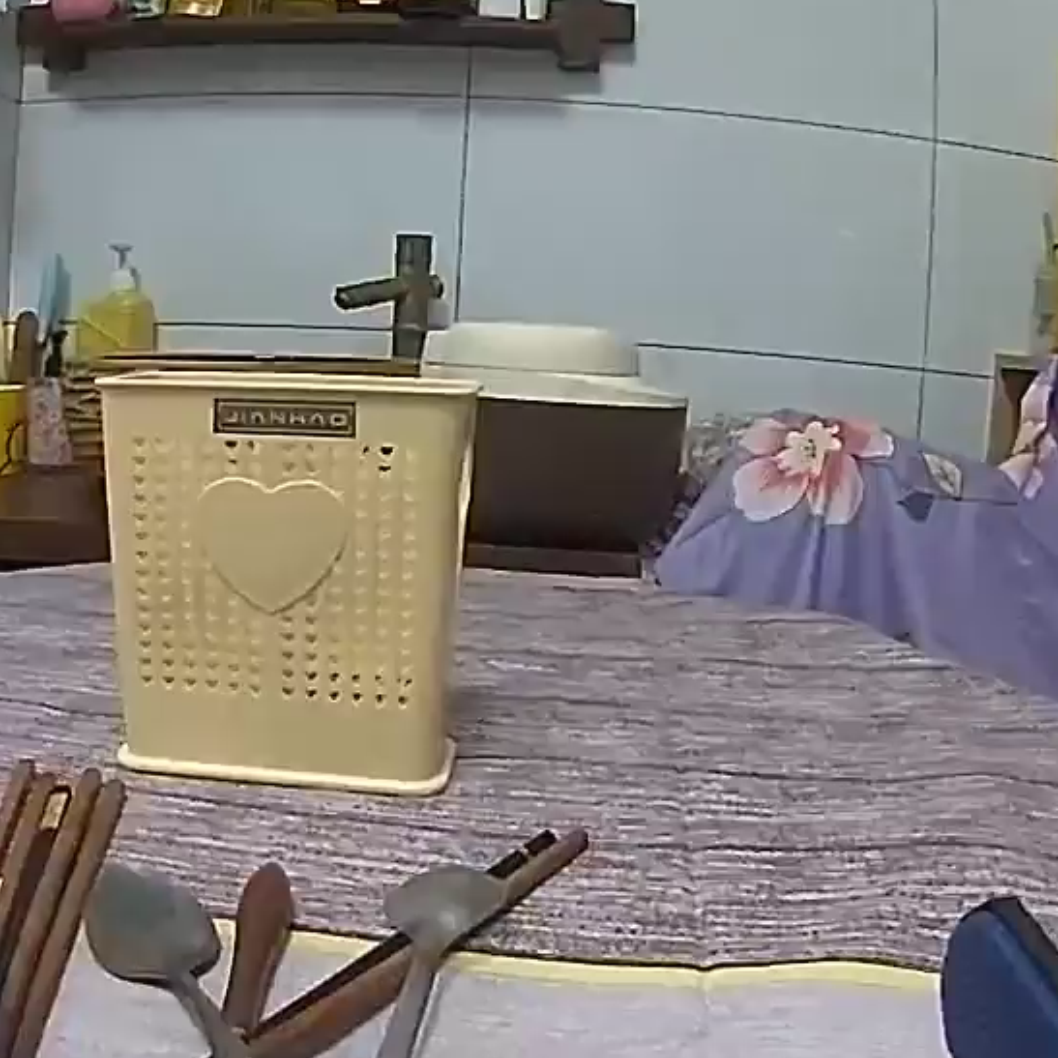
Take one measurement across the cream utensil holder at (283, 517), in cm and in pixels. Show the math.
Real size ≈ 13.0 cm
Opposite edges: (113, 564), (455, 588)
Size in pixels = √((455 - 113)² + (588 - 564)²) = 343 px
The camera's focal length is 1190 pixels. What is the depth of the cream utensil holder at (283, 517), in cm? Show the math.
Depth = focal length × real size / size in pixels = 1190 × 13.0 / 343 = 45.1 cm
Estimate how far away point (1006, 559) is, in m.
0.975
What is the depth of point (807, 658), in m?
0.638
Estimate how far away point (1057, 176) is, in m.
1.343
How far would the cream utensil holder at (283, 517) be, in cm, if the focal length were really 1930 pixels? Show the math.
Depth = focal length × real size / size in pixels = 1930 × 13.0 / 343 = 73.1 cm
